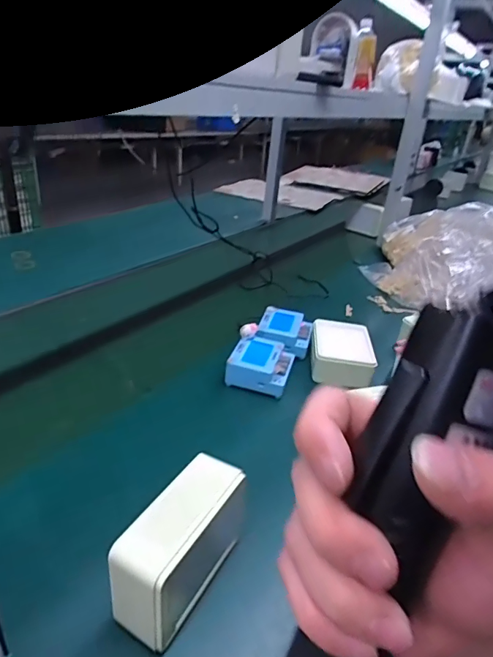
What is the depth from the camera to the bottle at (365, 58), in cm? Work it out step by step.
Edge pixels: (370, 17), (361, 90)
Physical span parallel to the image plane ≈ 22.0 cm
Apparent span = sqrt((370 - 361)^2 + (90 - 17)^2) = 74 px
Focal length ≈ 450 px
Depth = focal length * physical span / apparent span = 450 * 22.0 / 74 = 133.8 cm
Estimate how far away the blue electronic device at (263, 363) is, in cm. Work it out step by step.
Edge pixels: (227, 358), (289, 374)
Physical span parallel to the image plane ≈ 11.0 cm
Apparent span = sqrt((289 - 227)^2 + (374 - 358)^2) = 64 px
Depth = focal length * physical span / apparent span = 450 * 11.0 / 64 = 77.3 cm
